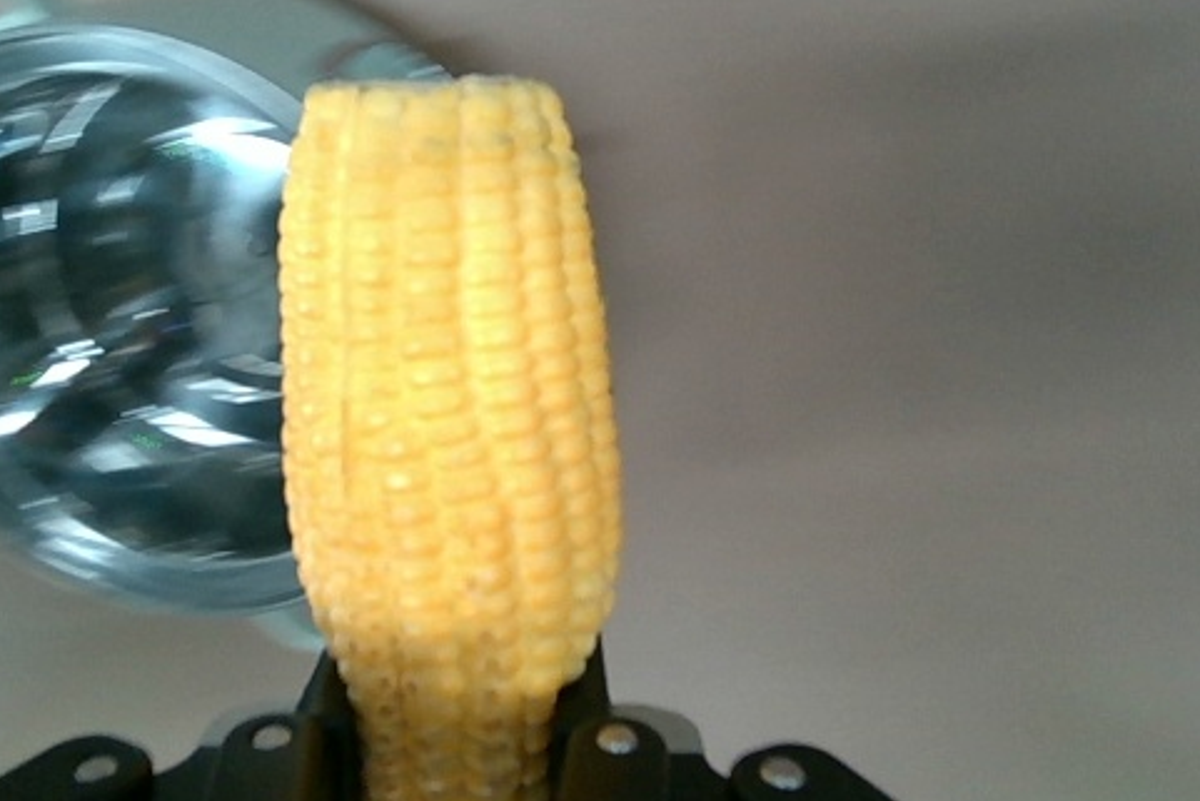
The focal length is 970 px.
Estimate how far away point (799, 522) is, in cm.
49.7
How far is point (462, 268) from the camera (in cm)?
13.2
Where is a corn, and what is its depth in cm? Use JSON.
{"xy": [445, 348], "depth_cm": 13.1}
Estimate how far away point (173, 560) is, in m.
0.394
